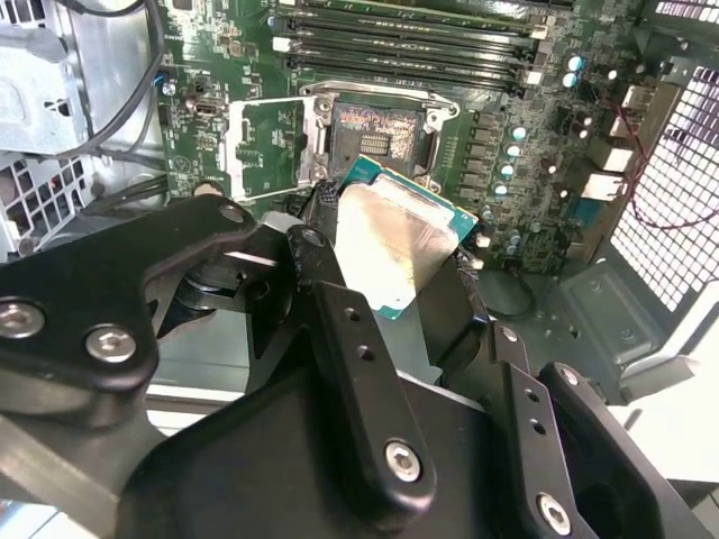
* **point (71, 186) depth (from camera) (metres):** 0.307
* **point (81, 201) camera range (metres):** 0.321
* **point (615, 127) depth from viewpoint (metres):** 0.275
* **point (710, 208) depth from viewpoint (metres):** 0.218
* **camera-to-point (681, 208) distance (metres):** 0.237
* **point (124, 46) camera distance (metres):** 0.280
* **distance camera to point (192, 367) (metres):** 0.235
